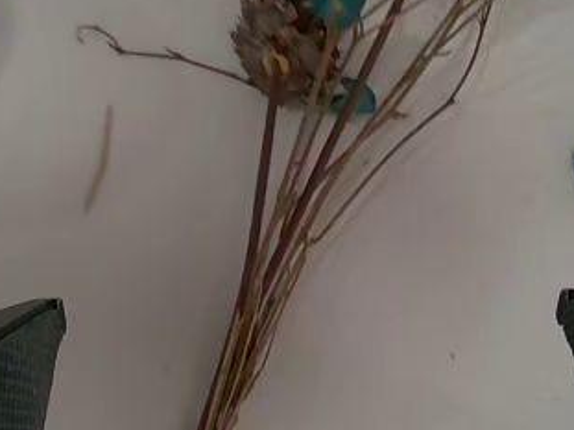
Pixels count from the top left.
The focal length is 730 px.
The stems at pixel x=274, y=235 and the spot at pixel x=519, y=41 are 86 mm apart.
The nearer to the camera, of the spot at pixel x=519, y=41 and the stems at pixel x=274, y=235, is the stems at pixel x=274, y=235.
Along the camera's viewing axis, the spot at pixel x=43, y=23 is 187 mm out.
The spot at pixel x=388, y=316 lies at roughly 168 mm from the camera.
